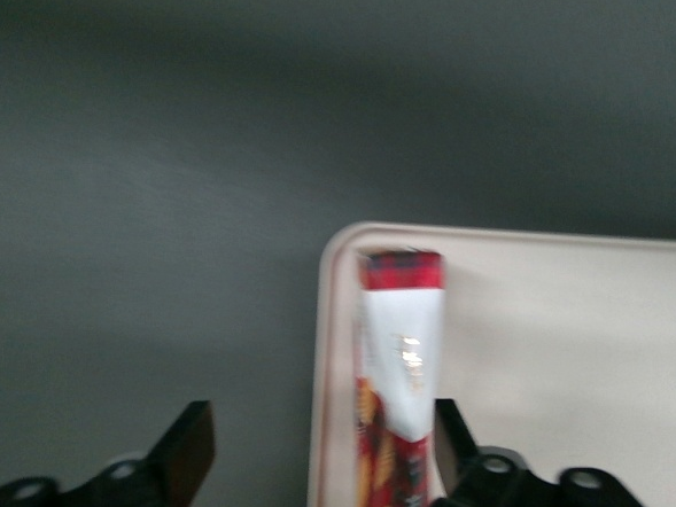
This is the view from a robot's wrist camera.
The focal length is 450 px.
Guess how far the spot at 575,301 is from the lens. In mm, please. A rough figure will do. 318 millimetres
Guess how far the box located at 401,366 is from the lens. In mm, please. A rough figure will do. 222 millimetres
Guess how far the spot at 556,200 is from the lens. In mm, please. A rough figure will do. 321 millimetres
